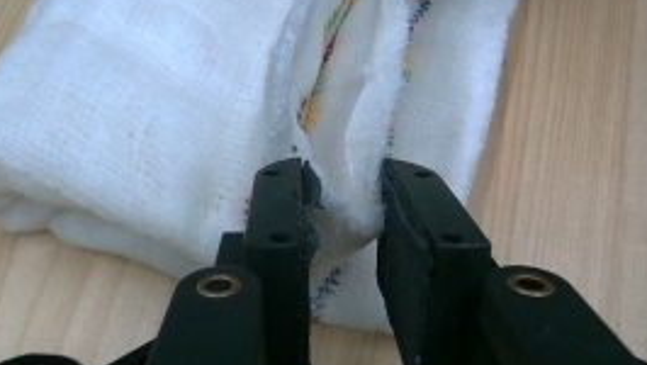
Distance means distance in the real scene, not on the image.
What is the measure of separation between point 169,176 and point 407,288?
6.2cm

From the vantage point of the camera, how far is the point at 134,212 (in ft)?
0.396

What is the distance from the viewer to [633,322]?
4.99 inches

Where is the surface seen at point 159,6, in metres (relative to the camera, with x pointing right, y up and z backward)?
(-0.044, 0.047, -0.142)

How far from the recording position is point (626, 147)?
15.0 centimetres

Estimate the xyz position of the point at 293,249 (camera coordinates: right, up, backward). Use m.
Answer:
(-0.004, -0.010, -0.075)

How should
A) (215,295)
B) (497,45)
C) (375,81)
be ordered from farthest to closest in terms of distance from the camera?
1. (497,45)
2. (375,81)
3. (215,295)

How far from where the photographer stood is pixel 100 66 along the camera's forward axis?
0.130 metres

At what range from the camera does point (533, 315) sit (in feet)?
0.218

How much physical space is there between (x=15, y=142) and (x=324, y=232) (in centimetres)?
7.7

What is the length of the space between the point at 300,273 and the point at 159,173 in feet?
0.196

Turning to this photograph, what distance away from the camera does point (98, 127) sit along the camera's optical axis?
12.4cm

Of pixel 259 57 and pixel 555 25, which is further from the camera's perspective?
pixel 555 25

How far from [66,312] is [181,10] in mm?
86

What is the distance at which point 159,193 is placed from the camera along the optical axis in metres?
0.119

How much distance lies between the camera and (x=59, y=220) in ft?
0.456

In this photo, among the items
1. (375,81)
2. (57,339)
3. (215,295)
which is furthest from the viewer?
(57,339)

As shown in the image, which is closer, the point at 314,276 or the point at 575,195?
the point at 314,276

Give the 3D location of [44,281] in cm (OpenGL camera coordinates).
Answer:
(-7.7, -2.7, -14.1)

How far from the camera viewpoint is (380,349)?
0.127 meters

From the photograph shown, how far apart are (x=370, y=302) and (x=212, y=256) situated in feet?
0.124

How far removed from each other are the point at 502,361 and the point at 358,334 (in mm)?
67
